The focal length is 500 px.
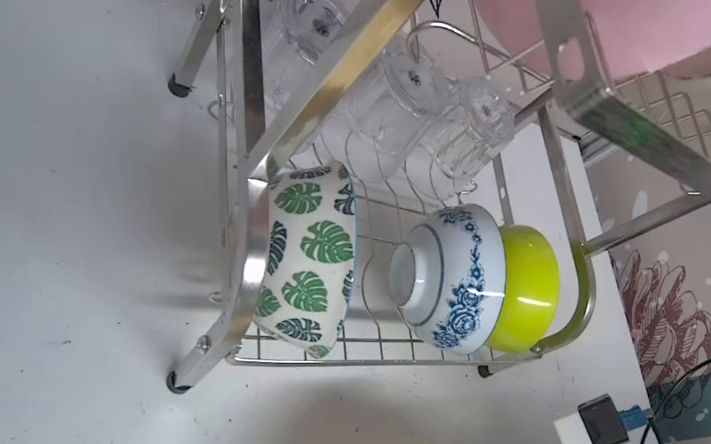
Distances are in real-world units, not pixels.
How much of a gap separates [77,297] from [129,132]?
12.7cm

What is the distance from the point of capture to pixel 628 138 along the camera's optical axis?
0.141m

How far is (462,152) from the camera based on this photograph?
46.2 centimetres

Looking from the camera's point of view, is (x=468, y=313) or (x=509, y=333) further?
(x=509, y=333)

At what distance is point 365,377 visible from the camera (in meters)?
0.435

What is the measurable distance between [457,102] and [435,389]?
25.2 cm

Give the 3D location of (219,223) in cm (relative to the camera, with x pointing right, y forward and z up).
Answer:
(-10.4, 42.3, -0.4)

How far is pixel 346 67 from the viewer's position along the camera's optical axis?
0.698 feet

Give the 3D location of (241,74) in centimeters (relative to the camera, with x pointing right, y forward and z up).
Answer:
(-6.0, 30.0, 7.4)

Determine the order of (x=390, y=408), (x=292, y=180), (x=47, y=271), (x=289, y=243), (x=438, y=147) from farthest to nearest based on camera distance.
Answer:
1. (x=438, y=147)
2. (x=390, y=408)
3. (x=47, y=271)
4. (x=292, y=180)
5. (x=289, y=243)

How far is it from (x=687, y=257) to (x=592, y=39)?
2.579 ft

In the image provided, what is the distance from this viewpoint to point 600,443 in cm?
31.2

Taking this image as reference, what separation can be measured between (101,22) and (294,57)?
0.586ft

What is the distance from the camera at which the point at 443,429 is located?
0.457 meters

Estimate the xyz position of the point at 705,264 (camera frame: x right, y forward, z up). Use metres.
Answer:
(0.551, 0.712, -0.060)

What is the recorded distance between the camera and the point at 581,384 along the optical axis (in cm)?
60.7

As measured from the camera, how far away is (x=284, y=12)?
1.176 ft

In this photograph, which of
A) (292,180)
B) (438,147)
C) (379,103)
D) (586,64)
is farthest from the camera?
(438,147)

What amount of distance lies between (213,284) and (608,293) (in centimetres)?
61.0

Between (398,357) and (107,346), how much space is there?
0.779ft

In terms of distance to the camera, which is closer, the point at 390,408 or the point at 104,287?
the point at 104,287

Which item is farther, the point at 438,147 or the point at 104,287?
the point at 438,147

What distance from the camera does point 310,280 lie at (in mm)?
282
